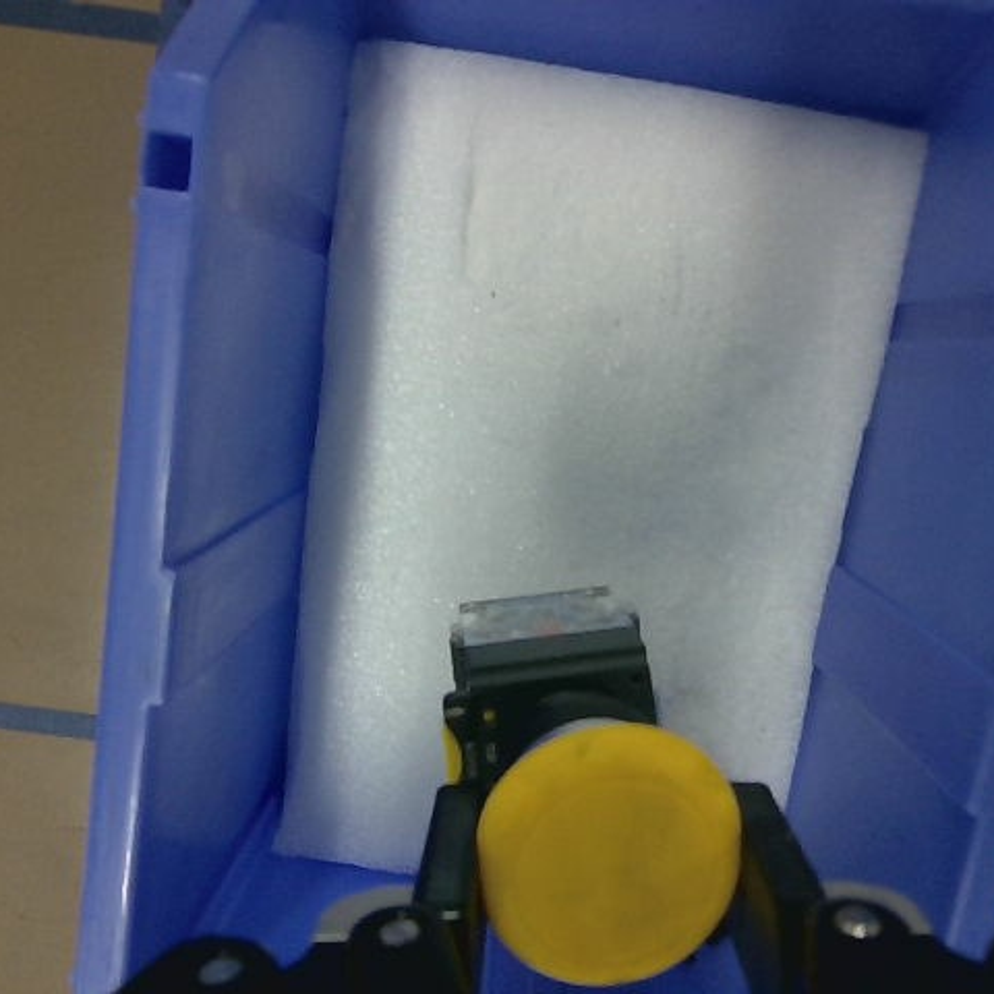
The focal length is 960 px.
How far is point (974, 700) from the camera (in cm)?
21.5
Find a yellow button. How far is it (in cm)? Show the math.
Location: (609, 833)
Endpoints: (479, 855), (738, 855)
Apparent span = 738 - 479 = 259 px
True span: about 3.7 cm
Distance = focal length * true span / apparent span = 960 * 3.7 / 259 = 13.7 cm
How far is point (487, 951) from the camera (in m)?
0.27
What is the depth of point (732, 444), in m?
0.30
